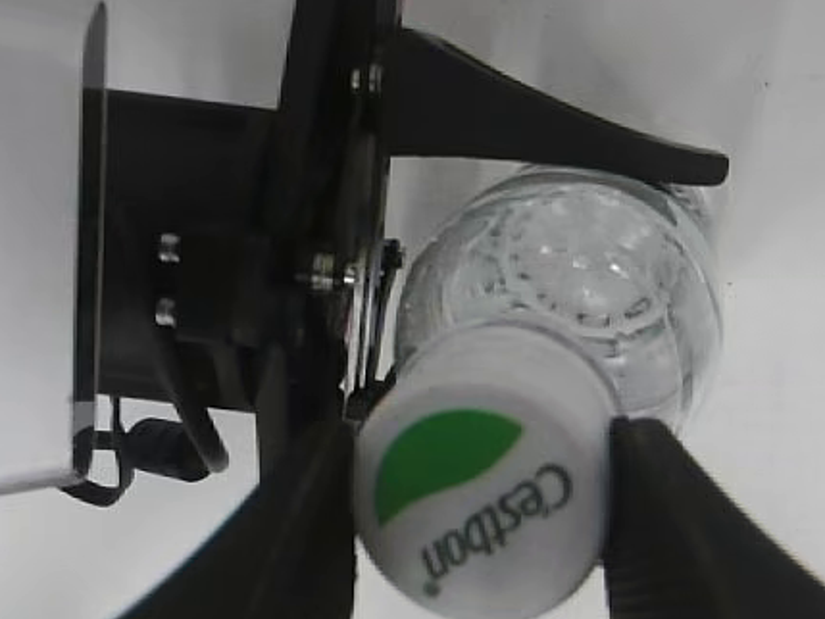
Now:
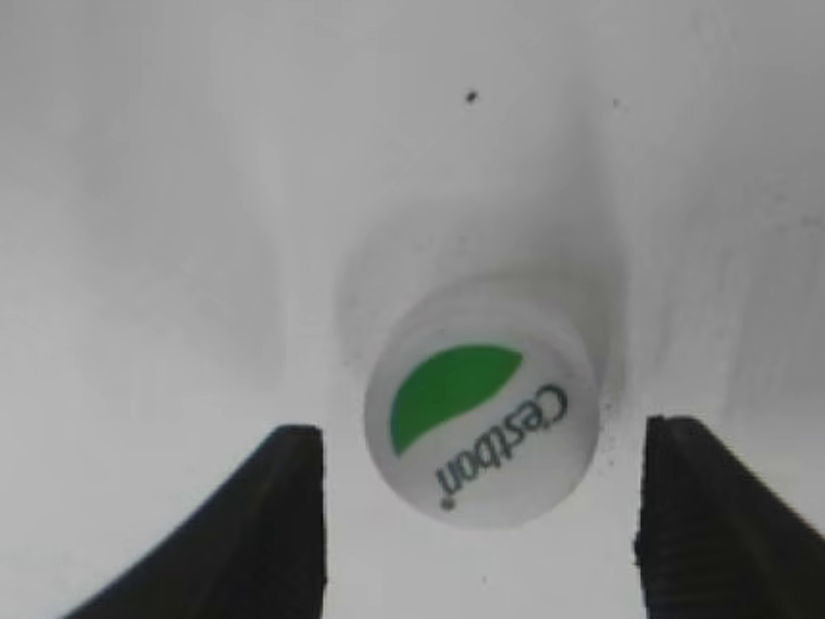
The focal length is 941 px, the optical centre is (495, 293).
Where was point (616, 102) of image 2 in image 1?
out of view
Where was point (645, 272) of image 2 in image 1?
out of view
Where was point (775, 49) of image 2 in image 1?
out of view
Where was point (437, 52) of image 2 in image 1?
out of view
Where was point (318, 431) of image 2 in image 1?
on the gripper
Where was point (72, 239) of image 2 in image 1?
out of view
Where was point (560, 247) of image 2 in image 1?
out of view
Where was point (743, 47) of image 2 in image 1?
out of view
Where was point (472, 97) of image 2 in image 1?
out of view
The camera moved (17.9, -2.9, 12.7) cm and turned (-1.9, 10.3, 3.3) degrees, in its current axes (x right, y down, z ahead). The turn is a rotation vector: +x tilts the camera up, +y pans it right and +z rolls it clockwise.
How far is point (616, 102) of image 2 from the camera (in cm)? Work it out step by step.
Same point in image 1: out of view, so can't triangulate
Estimated depth ≈ 12.1 cm
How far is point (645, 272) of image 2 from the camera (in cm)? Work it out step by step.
Same point in image 1: out of view, so can't triangulate
Estimated depth ≈ 12.8 cm
